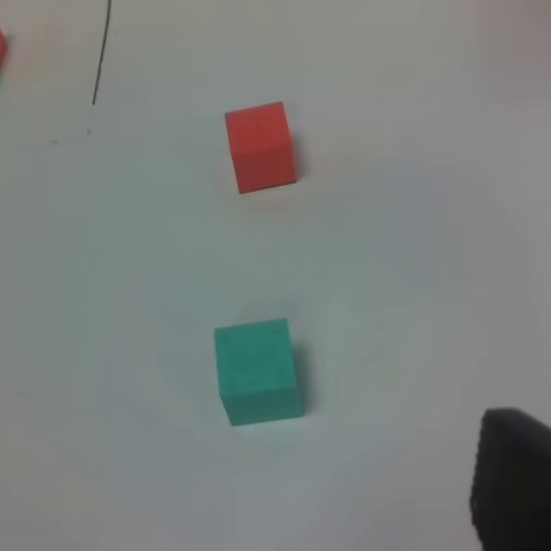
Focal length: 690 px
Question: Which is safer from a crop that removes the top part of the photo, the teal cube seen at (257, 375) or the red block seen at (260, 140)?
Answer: The teal cube.

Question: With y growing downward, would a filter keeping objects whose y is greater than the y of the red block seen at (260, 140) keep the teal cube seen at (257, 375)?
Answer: Yes.

